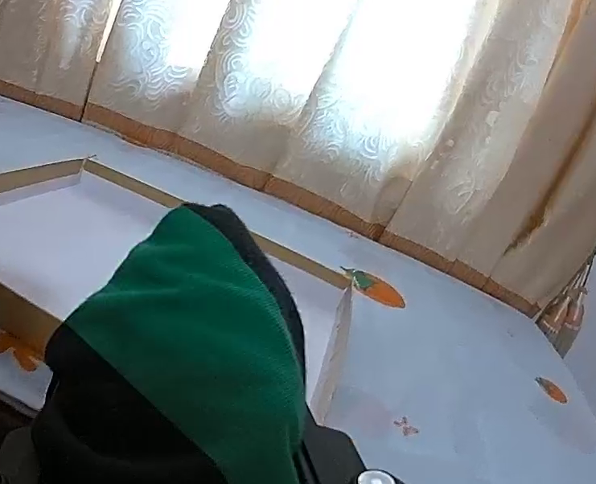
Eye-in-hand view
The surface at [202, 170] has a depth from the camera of 0.732 meters.
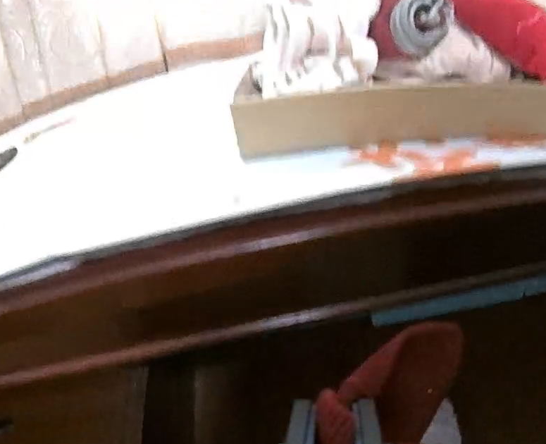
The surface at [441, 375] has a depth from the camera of 0.118 meters.
